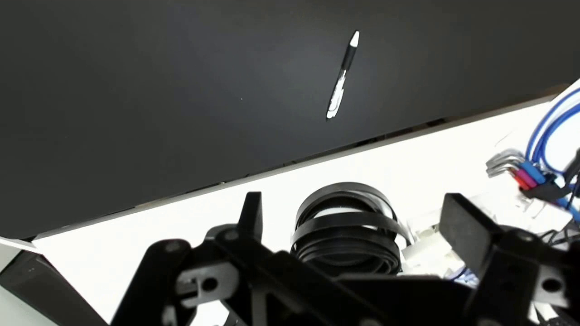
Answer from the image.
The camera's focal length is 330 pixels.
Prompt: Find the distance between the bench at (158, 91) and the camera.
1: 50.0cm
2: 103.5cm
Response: 1

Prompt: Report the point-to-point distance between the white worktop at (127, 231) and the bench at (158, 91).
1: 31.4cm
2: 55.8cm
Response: 1

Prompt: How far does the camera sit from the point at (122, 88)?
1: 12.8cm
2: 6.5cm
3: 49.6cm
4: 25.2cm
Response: 3

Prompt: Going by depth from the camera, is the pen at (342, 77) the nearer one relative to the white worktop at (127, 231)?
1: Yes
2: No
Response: 1

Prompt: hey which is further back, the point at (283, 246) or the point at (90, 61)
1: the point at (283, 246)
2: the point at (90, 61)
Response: 1

